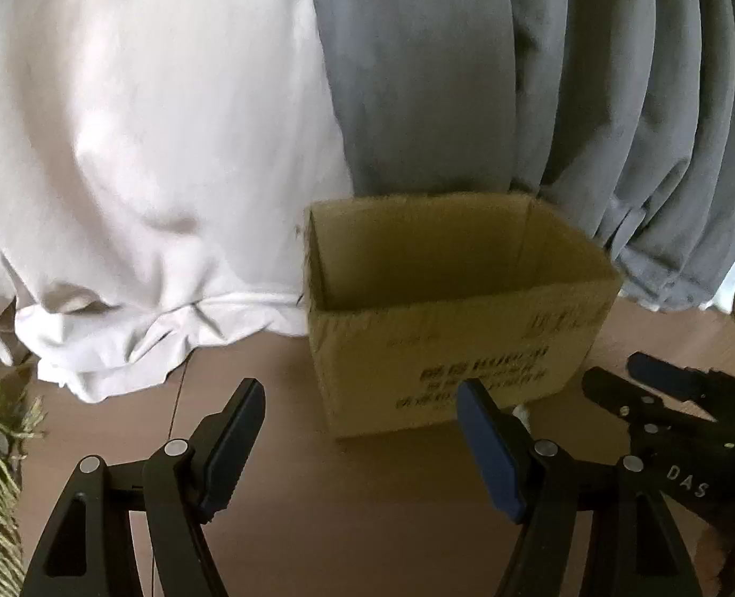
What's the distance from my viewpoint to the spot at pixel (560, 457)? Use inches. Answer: 2.7 in
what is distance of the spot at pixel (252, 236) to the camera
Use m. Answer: 0.268 m
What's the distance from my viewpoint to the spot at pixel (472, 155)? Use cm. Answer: 26.7 cm
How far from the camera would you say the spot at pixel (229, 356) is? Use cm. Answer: 34.4 cm
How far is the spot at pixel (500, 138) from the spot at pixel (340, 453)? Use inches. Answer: 12.2 in
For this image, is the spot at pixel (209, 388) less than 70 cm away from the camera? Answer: yep
